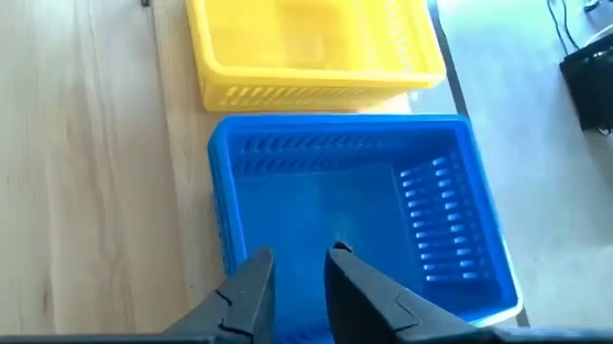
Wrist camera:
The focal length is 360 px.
> Which lateral direction increases the gripper's distance from the blue basket at pixel [369, 180]?
A) right
B) left
B
> Is the straight-line separation between the yellow basket at pixel [294, 54] and the gripper's fingertips at most 20 cm?
A) No
B) Yes
A
> Judging by the image, which way, down or up, should the yellow basket at pixel [294, 54] go to reach the blue basket at pixel [369, 180]?
A) down
B) up
A
